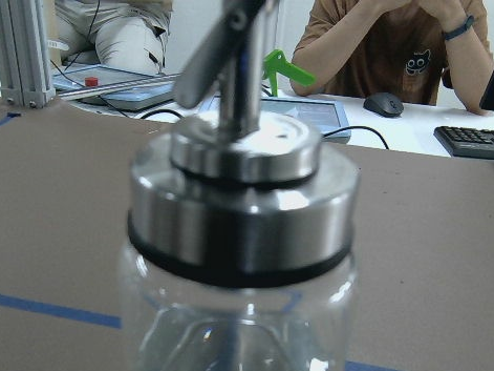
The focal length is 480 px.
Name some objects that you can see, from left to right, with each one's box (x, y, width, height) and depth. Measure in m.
- black computer mouse: [363, 92, 41, 26], 1.120 m
- dark wristwatch: [443, 15, 32, 26], 1.111 m

